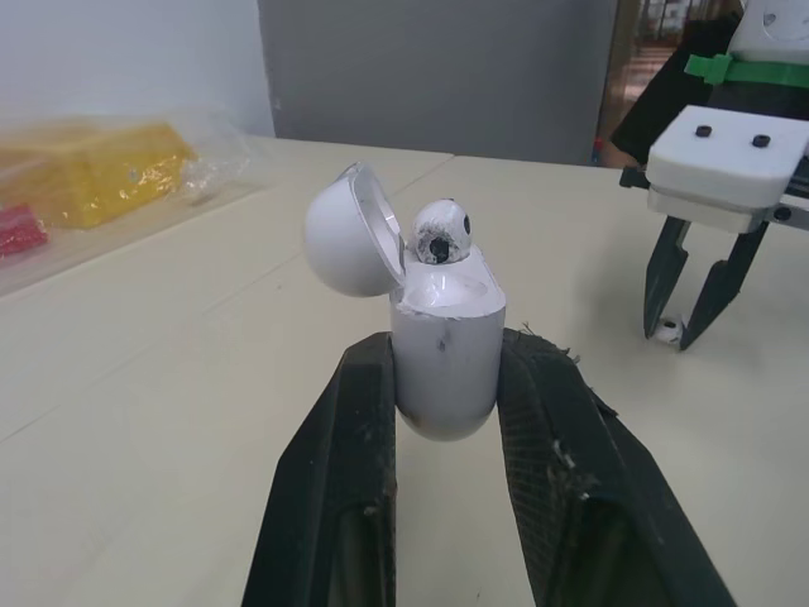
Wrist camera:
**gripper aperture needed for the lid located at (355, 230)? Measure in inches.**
0.7 inches

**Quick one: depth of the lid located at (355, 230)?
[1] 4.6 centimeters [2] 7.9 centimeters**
2

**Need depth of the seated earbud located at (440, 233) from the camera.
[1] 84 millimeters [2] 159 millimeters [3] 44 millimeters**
1

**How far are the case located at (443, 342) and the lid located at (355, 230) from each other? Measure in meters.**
0.023 meters

